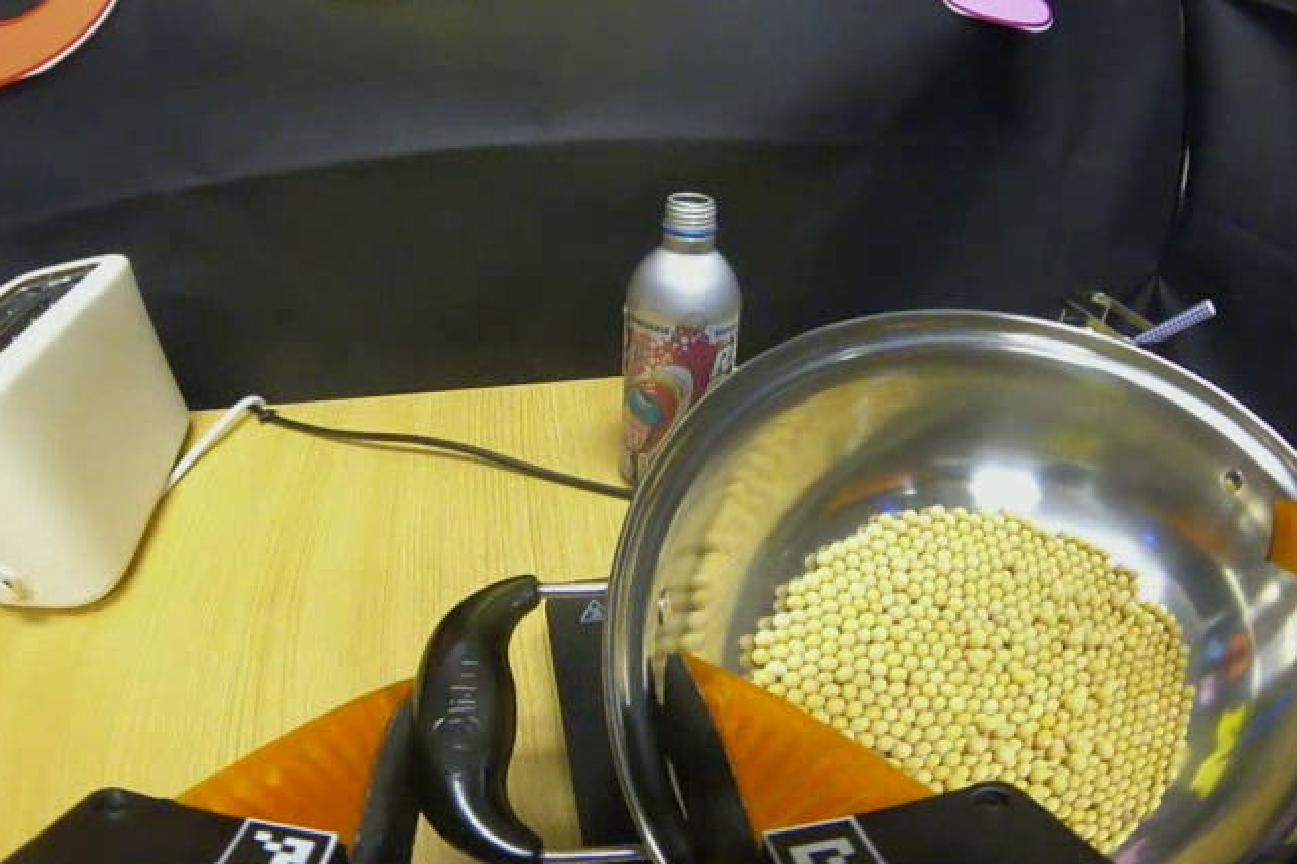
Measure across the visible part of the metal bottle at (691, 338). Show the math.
Physical span ≈ 5.5 cm
Opposite edges: (625, 334), (736, 342)
Span in pixels = sqrt((736 - 625)^2 + (342 - 334)^2) = 111 px
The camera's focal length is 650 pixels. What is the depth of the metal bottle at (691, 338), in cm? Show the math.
Depth = focal length * physical span / span in pixels = 650 * 5.5 / 111 = 32.2 cm
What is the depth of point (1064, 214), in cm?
53.5
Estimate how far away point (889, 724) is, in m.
0.148
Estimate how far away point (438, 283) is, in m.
0.534
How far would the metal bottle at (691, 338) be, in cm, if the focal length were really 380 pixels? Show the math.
Depth = focal length * physical span / span in pixels = 380 * 5.5 / 111 = 18.8 cm
